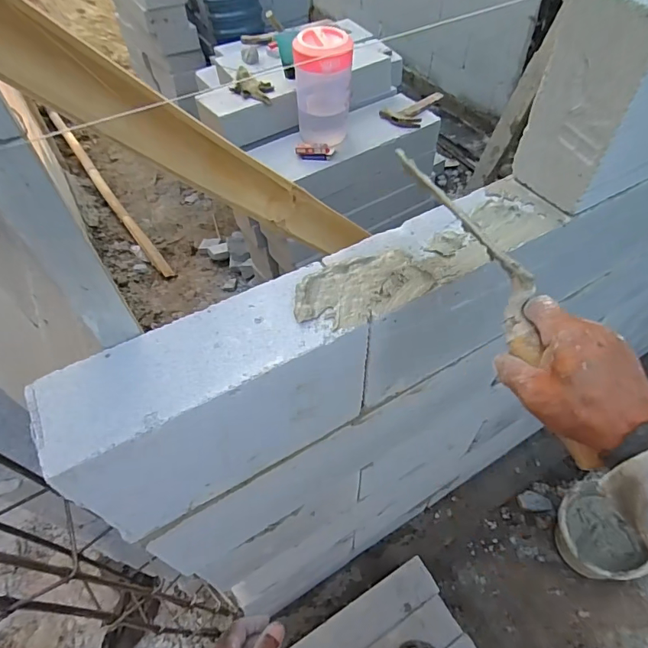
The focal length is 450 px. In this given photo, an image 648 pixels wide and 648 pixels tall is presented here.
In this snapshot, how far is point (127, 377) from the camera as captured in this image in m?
0.399

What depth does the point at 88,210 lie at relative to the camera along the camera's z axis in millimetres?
2584

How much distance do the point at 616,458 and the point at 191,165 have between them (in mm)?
478

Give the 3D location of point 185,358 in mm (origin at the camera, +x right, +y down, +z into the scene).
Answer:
(-126, 32, 413)

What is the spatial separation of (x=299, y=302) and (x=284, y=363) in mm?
64

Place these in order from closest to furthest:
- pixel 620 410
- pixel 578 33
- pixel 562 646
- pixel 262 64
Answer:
pixel 620 410
pixel 578 33
pixel 562 646
pixel 262 64

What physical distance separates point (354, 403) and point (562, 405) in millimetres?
284

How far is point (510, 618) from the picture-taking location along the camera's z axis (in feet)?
4.259

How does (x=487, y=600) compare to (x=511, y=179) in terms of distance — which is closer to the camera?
(x=511, y=179)

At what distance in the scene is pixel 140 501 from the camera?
450 millimetres

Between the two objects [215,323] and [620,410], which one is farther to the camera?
[215,323]

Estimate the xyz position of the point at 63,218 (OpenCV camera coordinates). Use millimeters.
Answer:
(-185, -75, 322)

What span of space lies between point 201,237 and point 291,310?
7.013 ft

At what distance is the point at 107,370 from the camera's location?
0.403 meters

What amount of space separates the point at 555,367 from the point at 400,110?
4.206 ft

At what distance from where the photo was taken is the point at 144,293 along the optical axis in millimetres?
2178

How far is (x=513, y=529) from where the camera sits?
4.803 feet

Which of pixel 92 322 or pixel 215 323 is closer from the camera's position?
pixel 92 322

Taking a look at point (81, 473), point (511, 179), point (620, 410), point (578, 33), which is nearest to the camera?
point (620, 410)

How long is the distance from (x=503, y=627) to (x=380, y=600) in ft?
1.326

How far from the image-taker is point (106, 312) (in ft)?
1.276

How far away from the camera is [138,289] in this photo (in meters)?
2.203

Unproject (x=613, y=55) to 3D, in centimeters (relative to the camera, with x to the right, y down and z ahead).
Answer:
(26.0, -24.2, 40.8)
